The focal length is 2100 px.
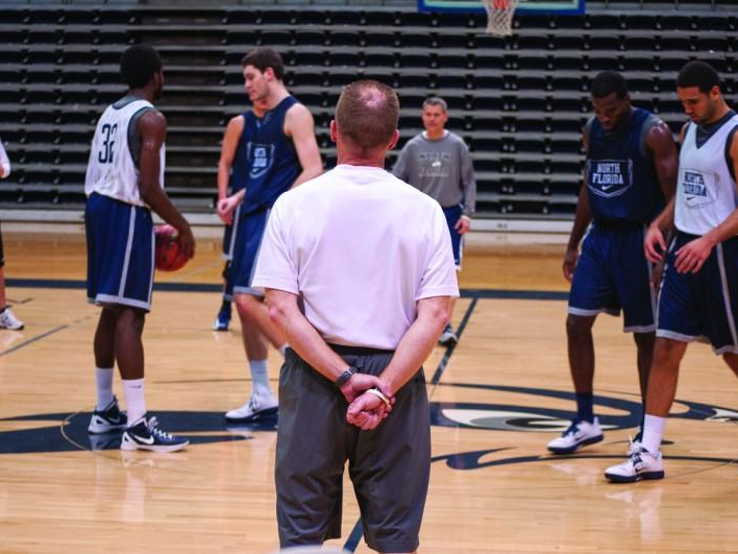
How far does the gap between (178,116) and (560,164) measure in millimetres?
5170

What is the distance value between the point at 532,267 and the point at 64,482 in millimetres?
13222

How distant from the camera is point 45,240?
24174 millimetres

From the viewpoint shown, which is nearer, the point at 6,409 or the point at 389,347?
the point at 389,347

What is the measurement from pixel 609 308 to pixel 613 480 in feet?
3.24

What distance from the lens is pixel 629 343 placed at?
14.2 m

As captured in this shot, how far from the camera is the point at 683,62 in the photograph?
86.2ft

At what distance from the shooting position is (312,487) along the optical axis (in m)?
4.59

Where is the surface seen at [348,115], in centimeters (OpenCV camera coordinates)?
(-4, -35, 451)

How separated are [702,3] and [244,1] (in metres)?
6.19

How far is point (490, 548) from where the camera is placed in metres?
6.89

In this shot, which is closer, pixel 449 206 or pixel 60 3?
pixel 449 206

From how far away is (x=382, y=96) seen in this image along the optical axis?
450cm

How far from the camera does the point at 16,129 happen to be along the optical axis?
27.2 meters

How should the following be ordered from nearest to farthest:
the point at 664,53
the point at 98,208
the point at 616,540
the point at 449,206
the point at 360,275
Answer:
the point at 360,275
the point at 616,540
the point at 98,208
the point at 449,206
the point at 664,53

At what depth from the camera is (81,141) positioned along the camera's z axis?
27.6 m

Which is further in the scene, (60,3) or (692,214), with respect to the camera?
(60,3)

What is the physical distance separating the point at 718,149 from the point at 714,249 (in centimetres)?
41

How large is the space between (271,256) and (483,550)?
2543mm

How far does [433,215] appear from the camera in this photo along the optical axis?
456 centimetres

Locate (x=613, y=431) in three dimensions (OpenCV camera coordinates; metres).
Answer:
(1.15, 0.73, 9.89)

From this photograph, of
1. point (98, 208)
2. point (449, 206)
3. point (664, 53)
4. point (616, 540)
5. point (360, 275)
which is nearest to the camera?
point (360, 275)

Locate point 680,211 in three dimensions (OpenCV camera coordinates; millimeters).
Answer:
(1231, -260, 8311)
